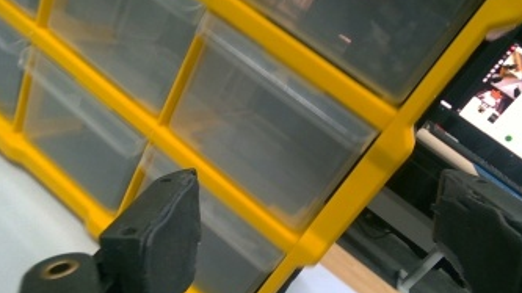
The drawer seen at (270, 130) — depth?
19.9 cm.
